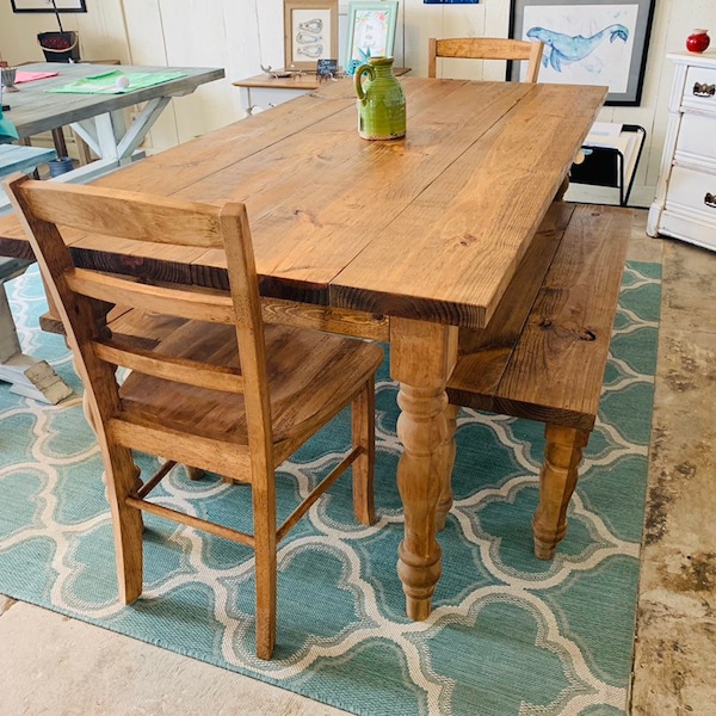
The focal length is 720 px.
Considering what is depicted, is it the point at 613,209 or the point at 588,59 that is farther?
the point at 588,59

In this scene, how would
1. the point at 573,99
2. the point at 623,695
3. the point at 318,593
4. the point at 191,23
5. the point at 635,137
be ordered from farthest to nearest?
1. the point at 191,23
2. the point at 635,137
3. the point at 573,99
4. the point at 318,593
5. the point at 623,695

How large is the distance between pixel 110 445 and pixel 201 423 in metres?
0.19

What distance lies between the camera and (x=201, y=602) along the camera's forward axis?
60.5 inches

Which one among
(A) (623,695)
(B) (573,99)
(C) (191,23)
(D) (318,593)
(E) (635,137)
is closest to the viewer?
(A) (623,695)

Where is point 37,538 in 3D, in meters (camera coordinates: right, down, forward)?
(-0.76, 0.43, 1.71)

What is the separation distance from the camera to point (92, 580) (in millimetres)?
1595

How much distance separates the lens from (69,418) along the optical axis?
2160mm

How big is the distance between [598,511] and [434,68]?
1.72 meters

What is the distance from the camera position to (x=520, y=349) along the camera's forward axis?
60.7 inches

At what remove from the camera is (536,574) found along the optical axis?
1588mm

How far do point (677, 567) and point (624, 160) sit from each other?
2058 millimetres

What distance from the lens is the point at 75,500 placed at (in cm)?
183

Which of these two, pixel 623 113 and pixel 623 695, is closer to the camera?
pixel 623 695

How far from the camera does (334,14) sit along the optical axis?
3549mm

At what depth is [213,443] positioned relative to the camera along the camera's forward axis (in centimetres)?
127

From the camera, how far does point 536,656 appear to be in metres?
1.40

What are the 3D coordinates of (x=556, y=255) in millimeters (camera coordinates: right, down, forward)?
(546, -280, 1987)

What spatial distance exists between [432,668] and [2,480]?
4.04 ft

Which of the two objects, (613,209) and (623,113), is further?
(623,113)

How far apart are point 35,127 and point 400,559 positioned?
1818mm

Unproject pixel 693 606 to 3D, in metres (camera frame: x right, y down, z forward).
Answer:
(0.69, 0.51, 1.50)

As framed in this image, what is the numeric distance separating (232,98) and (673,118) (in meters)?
2.43
